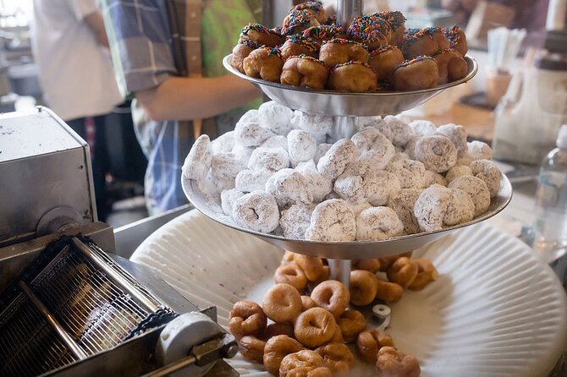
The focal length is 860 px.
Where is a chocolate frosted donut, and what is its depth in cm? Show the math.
Pixel: (416, 74)
Edges: (393, 80), (438, 68)
Apparent size = √((438 - 393)² + (80 - 68)²) = 47 px
True size ≈ 4.6 cm
Distance from the camera = focal length · true size / apparent size = 860 · 4.6 / 47 = 84.2 cm
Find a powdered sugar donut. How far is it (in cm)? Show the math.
Pixel: (256, 211)
Edges: (233, 205), (278, 217)
Apparent size = √((278 - 233)² + (217 - 205)²) = 47 px
True size ≈ 4.9 cm
Distance from the camera = focal length · true size / apparent size = 860 · 4.9 / 47 = 89.7 cm
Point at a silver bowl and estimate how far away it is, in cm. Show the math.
Pixel: (356, 245)
Edges: (189, 199), (498, 212)
Apparent size = √((498 - 189)² + (212 - 199)²) = 309 px
True size ≈ 31.8 cm
Distance from the camera = focal length · true size / apparent size = 860 · 31.8 / 309 = 88.5 cm
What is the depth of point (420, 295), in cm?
115.1
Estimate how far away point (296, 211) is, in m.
0.899
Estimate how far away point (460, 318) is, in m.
1.084
